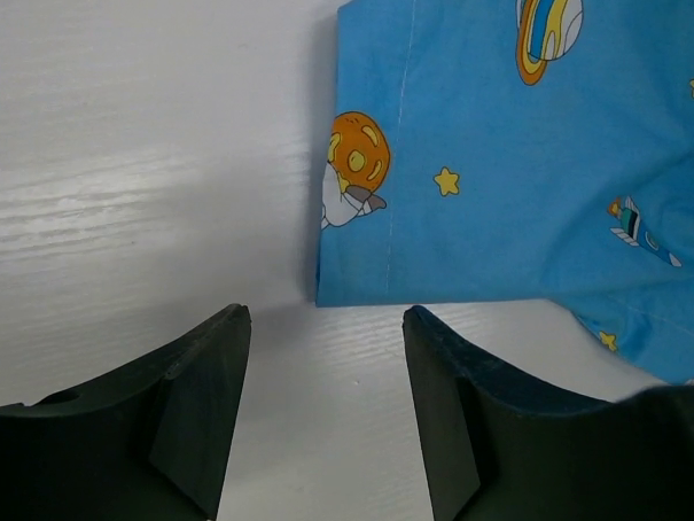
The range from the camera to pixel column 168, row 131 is seventeen centimetres.
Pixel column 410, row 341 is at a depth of fourteen centimetres.
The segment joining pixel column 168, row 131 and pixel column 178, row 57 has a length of three centimetres.
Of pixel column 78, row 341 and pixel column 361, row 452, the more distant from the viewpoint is pixel column 361, row 452.
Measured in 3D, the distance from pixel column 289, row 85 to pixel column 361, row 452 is sixteen centimetres.
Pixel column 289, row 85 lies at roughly eighteen centimetres from the camera.
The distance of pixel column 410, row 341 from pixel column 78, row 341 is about twelve centimetres.
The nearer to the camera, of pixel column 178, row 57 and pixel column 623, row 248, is pixel column 178, row 57.
